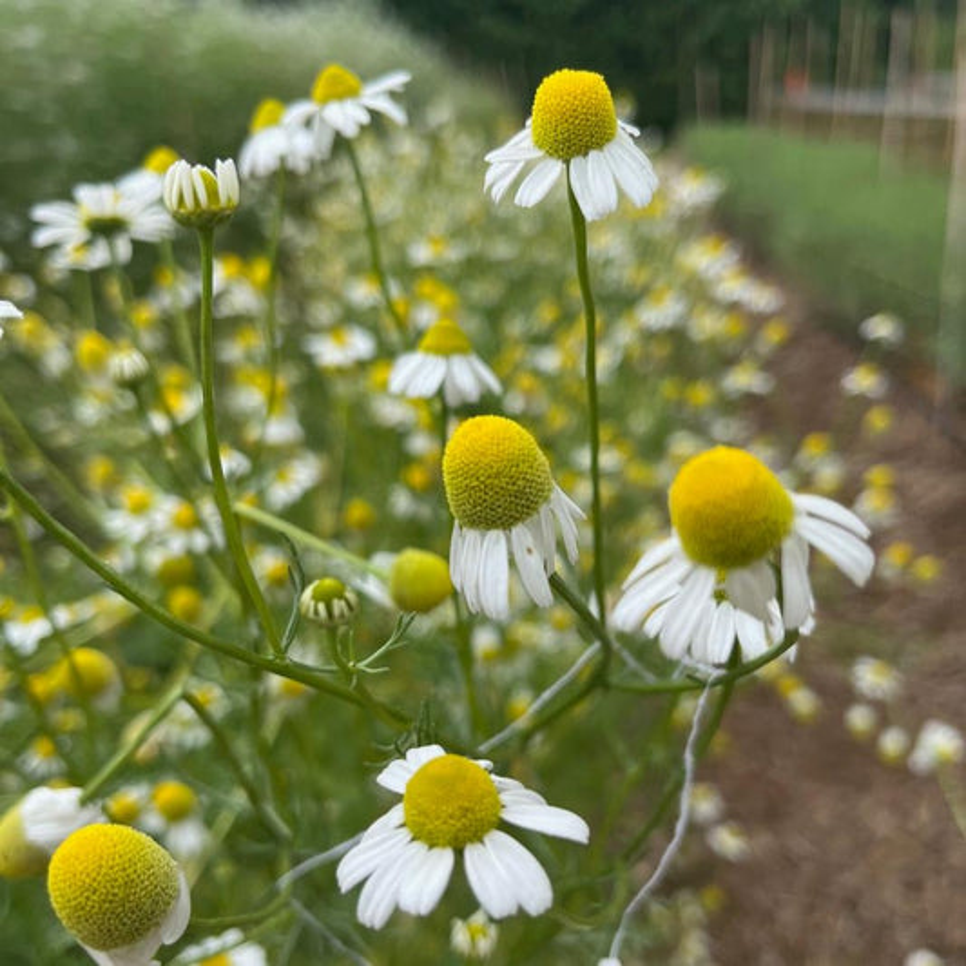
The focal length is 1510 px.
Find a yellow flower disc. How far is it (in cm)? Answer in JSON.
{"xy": [111, 885], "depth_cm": 11.1}
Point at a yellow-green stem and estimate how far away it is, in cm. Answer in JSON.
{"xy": [589, 397], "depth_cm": 13.0}
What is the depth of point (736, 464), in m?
0.12
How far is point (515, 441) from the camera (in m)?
0.12
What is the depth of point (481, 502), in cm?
11.9
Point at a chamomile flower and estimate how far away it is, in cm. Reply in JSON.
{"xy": [736, 551], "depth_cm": 11.5}
